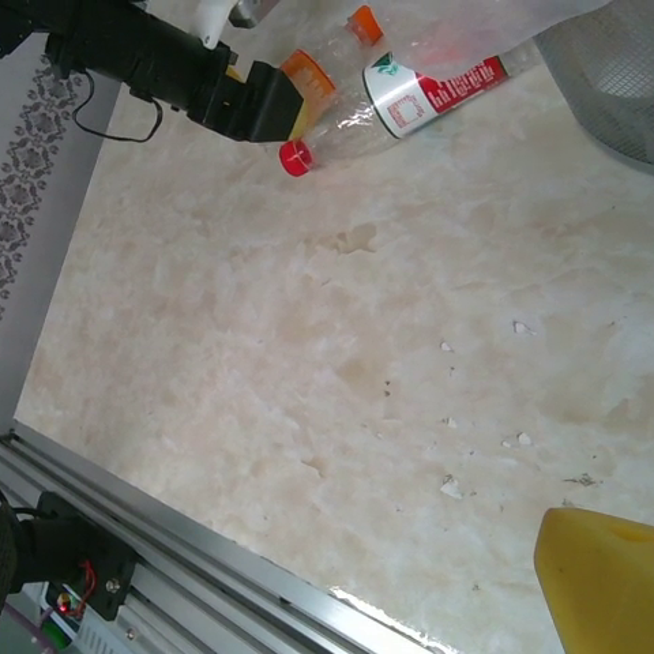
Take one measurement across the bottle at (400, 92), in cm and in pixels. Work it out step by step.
True span: about 6.2 cm
Edges: (380, 56), (420, 127)
Apparent span = sqrt((420 - 380)^2 + (127 - 56)^2) = 81 px
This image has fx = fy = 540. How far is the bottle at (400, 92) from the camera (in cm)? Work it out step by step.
Distance from the camera = focal length * true span / apparent span = 540 * 6.2 / 81 = 41.3 cm
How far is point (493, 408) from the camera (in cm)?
35.0
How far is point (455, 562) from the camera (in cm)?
34.0
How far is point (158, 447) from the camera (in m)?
0.55
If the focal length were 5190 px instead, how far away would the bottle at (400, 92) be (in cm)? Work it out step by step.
Distance from the camera = focal length * true span / apparent span = 5190 * 6.2 / 81 = 397.3 cm
